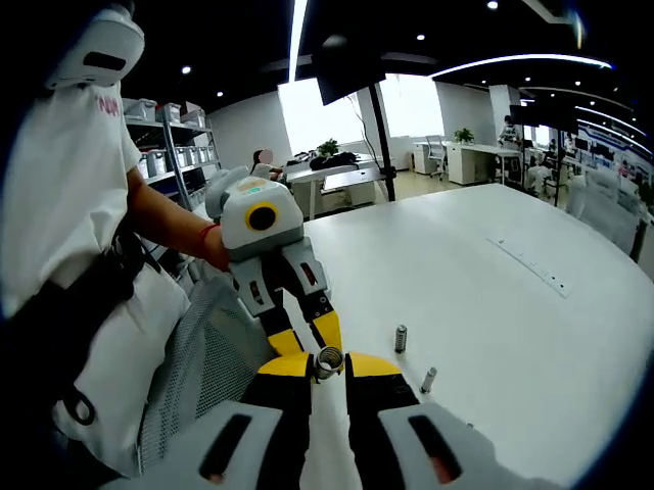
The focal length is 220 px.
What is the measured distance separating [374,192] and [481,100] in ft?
16.605

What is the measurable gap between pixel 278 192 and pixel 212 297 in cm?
23.4

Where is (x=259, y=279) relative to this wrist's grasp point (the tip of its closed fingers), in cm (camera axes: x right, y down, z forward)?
(-6.9, -3.8, 6.0)

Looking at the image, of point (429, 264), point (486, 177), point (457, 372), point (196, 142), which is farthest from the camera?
point (486, 177)

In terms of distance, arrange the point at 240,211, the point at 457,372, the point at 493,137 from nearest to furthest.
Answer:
the point at 240,211 < the point at 457,372 < the point at 493,137

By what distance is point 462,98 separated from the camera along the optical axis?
3840 mm

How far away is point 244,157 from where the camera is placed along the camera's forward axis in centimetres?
410.1

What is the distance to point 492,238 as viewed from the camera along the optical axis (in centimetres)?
49.2

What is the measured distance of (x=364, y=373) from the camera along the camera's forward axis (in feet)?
0.268

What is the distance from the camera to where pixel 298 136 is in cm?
403.3

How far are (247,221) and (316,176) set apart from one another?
213.0 centimetres

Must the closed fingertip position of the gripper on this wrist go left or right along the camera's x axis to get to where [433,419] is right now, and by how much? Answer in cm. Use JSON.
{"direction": "right", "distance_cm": 2.7}

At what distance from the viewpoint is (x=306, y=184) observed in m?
2.782

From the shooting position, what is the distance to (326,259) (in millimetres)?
576

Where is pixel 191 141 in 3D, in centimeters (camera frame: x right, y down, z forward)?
(-220.3, -176.5, 253.9)

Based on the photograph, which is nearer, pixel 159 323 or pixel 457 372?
pixel 159 323

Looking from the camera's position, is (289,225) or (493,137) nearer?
(289,225)

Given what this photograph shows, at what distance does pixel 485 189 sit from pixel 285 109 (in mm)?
4293

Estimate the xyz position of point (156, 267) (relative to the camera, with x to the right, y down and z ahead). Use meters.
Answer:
(-0.239, 0.021, 0.224)

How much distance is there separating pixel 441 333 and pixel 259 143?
4.769m

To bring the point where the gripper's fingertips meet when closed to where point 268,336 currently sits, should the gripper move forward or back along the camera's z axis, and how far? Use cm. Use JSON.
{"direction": "forward", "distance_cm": 2.6}

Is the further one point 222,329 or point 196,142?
point 196,142

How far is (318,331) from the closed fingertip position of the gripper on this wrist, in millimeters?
37

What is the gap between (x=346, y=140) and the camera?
4.178 m

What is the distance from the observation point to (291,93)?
356.3cm

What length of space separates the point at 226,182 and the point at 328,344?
167 mm

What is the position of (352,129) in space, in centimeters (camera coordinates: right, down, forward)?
(44.9, -265.5, 405.9)
